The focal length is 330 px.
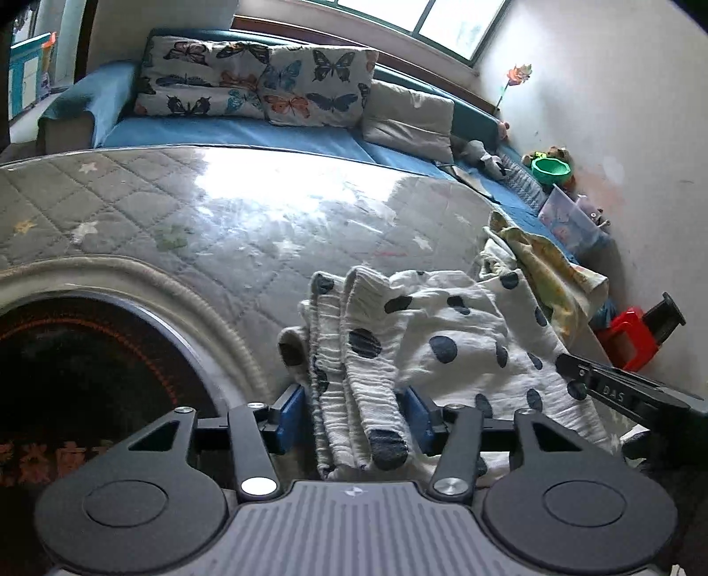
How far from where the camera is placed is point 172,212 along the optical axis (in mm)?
248

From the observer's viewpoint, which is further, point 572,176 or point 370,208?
point 572,176

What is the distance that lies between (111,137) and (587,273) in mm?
1362

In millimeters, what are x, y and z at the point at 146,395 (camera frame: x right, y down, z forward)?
(-117, 48, 154)

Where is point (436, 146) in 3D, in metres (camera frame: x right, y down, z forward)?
(0.439, -0.888, 1.589)

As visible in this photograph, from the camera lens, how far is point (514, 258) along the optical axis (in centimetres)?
34.1

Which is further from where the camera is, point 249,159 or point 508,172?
point 508,172

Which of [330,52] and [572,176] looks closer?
[330,52]

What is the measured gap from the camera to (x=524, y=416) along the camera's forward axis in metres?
0.09

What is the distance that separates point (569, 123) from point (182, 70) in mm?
2211

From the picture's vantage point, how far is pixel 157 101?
0.96 meters

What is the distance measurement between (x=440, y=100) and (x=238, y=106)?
1.14m

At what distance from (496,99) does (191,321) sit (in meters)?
2.80

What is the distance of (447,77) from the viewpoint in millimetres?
2145

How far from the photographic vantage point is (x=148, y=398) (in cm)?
15.4

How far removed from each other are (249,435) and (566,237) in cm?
188.8

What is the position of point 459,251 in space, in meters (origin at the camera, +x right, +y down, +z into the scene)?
(0.119, -0.068, 0.363)

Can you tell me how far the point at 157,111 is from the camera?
0.97m

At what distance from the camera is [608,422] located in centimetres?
28.0

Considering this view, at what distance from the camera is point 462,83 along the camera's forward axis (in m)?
2.21

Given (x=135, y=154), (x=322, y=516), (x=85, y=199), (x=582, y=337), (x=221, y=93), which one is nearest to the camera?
(x=322, y=516)

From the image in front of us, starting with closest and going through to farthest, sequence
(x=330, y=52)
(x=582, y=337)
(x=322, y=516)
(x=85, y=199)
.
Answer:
(x=322, y=516) → (x=85, y=199) → (x=582, y=337) → (x=330, y=52)

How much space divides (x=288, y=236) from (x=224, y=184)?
100mm
